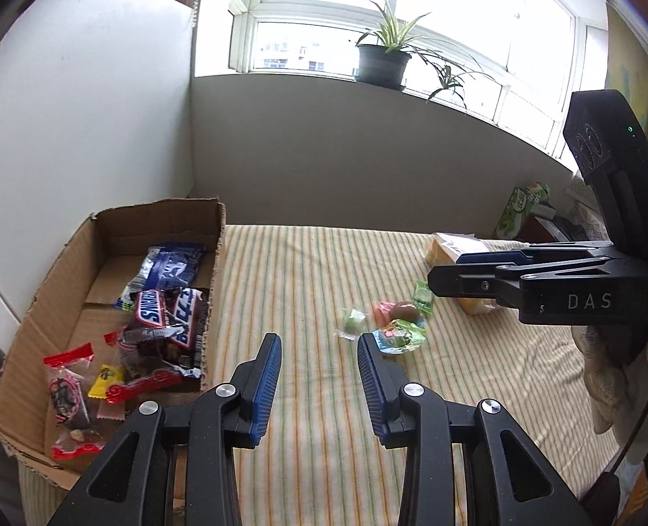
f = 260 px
**Question:** Looking at this photo, what's the depth of the spot at pixel (315, 137)? Tell me briefly.
**Answer:** I'd estimate 64.0cm.

**Question:** For my depth test, please say which of the spot at pixel (521, 410) and the spot at pixel (102, 298) is the farther object. Tell me briefly.
**Answer:** That's the spot at pixel (102, 298).

**Question:** Along the optical axis, what's the offset from the spot at pixel (422, 414) to the spot at pixel (393, 103)? Tell me briefly.
**Answer:** Around 53.0cm deeper.

**Question:** Need depth of the spot at pixel (311, 279) from the camera. Tell me briefly.
**Answer:** Close to 26.4cm.

**Question:** What is the true 3D distance from the spot at pixel (311, 279) to the spot at pixel (102, 298)? Tell me briefly.
**Answer:** 22.1cm

**Question:** How far away from the viewer does the spot at pixel (512, 219) sit? Tell me briefly.
**Answer:** It's 82.2cm away.

**Question:** What's the distance between the spot at pixel (521, 410) and the spot at pixel (512, 219)? Tell me briefly.
**Answer:** It's about 90.7cm.

